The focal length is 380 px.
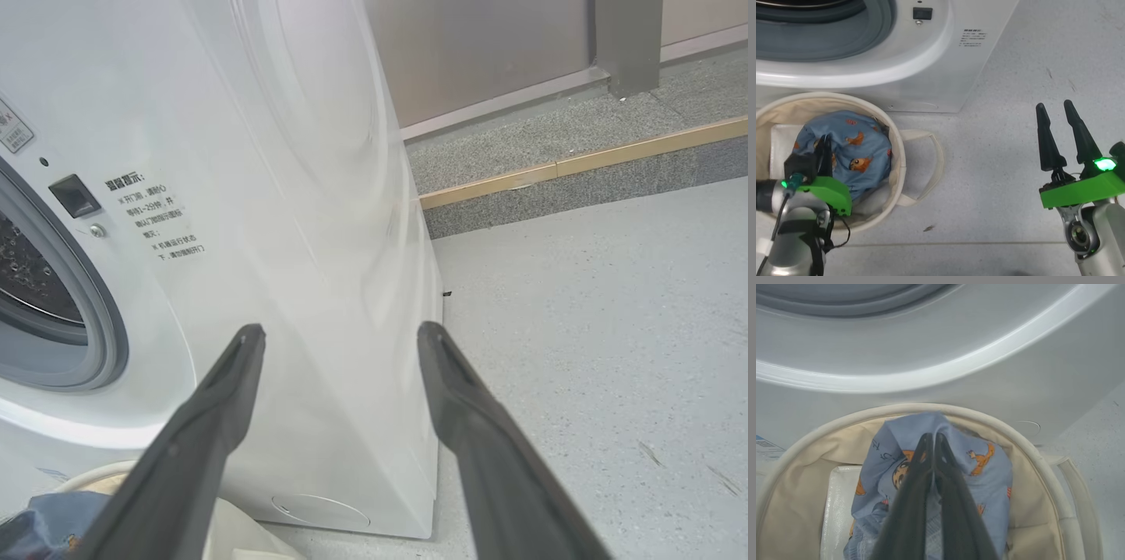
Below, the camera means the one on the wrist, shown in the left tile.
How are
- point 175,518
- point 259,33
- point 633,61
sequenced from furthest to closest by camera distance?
point 633,61
point 259,33
point 175,518

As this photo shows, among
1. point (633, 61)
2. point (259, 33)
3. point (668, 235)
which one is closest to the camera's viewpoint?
point (259, 33)

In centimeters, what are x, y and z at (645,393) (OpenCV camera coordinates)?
(34.0, 14.4, 50.6)

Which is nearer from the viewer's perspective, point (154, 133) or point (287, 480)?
point (154, 133)

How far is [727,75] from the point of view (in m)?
0.80

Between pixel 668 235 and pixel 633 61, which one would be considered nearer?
pixel 668 235

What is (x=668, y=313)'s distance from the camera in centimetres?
58.4

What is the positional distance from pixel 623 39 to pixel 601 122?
0.602ft

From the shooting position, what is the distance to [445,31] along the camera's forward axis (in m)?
0.90

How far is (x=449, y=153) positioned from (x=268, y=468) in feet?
2.62

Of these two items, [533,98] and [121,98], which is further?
[533,98]

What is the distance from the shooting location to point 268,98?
21.3 cm

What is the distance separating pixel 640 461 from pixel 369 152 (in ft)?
1.50

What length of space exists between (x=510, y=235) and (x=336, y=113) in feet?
1.97

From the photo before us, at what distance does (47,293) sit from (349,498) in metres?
0.42

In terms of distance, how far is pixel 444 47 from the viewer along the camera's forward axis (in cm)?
92.5

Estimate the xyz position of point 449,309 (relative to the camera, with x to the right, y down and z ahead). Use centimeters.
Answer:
(13.2, 5.4, 71.0)

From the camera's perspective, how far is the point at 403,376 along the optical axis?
0.40m

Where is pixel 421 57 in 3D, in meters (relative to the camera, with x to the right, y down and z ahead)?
(0.113, -0.542, 0.939)

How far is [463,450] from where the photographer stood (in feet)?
0.26

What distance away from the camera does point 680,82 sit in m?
0.84

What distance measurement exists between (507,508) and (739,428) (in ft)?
1.82

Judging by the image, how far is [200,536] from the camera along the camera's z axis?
64 mm
